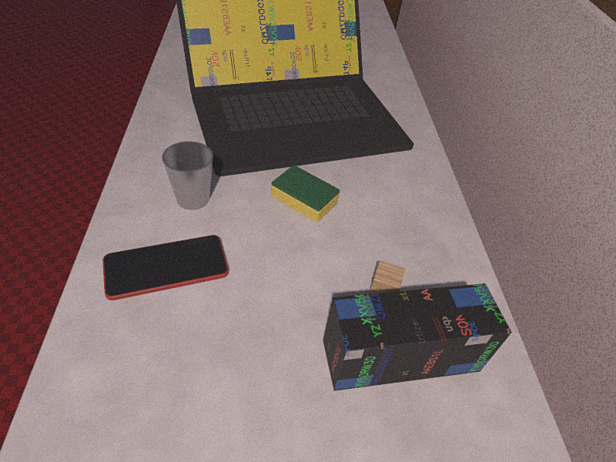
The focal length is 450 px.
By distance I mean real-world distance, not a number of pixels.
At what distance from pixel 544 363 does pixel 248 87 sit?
71.2cm

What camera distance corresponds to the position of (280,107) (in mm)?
846

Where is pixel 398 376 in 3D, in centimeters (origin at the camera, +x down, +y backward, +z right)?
(15.8, -49.4, 9.8)

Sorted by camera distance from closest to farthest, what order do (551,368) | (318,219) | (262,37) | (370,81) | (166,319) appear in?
1. (166,319)
2. (318,219)
3. (551,368)
4. (262,37)
5. (370,81)

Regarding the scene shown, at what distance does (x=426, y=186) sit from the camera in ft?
2.454

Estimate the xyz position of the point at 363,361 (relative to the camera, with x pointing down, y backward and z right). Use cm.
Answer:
(13.0, -45.2, 5.5)

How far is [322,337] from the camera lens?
53.8cm

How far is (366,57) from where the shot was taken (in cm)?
104.8

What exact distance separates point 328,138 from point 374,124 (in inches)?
4.08

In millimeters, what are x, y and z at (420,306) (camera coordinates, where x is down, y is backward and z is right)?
(78, -473, 116)

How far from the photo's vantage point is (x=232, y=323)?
53.9 cm

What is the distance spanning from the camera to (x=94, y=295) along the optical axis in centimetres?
54.7

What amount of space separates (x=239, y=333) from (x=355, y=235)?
226 millimetres

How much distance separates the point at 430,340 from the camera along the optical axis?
446 millimetres

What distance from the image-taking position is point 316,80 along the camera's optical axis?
0.923 metres

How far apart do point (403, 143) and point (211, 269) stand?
422 mm

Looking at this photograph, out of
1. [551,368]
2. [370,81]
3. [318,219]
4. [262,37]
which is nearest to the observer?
[318,219]

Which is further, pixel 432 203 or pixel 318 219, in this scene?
pixel 432 203

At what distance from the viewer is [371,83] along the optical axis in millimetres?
967

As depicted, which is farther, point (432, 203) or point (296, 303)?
point (432, 203)

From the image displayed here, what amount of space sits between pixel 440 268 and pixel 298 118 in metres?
0.379

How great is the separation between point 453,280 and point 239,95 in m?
0.519

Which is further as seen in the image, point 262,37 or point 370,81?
point 370,81
